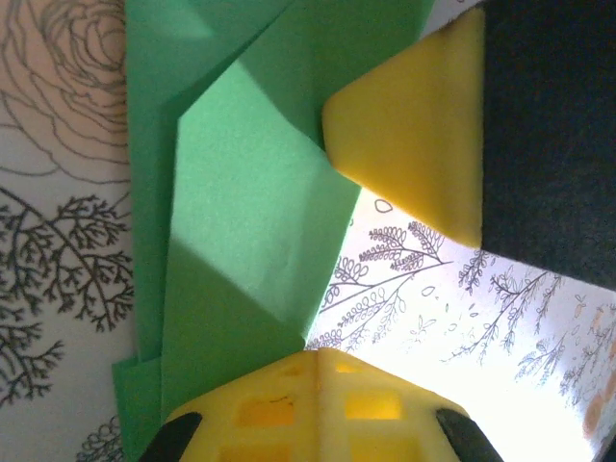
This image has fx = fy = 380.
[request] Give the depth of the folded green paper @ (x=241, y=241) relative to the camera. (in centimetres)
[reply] 7.5 centimetres
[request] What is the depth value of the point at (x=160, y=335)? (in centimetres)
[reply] 6.9 centimetres
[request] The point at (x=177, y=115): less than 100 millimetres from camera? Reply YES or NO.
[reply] YES
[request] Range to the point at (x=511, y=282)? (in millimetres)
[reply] 157 millimetres
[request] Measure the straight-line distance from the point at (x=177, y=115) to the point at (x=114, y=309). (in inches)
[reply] 1.4 inches
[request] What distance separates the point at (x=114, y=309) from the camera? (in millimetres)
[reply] 65 millimetres
